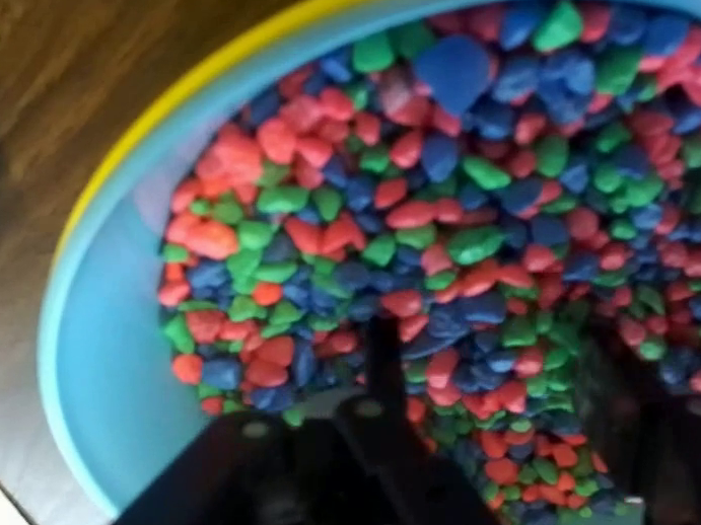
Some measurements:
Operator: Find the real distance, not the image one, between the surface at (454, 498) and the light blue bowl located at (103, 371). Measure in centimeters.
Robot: Roughly 8.1cm in a straight line.
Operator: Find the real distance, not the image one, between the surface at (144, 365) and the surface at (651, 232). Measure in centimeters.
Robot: Roughly 11.0cm in a straight line.
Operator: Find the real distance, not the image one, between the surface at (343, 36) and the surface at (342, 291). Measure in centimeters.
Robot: Roughly 6.9cm in a straight line.
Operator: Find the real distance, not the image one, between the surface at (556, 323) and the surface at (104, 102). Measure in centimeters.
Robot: Roughly 11.5cm in a straight line.
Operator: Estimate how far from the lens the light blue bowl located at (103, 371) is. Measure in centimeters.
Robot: The depth is 14.5cm.
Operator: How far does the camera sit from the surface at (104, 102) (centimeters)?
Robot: The surface at (104, 102) sits about 17.6cm away.
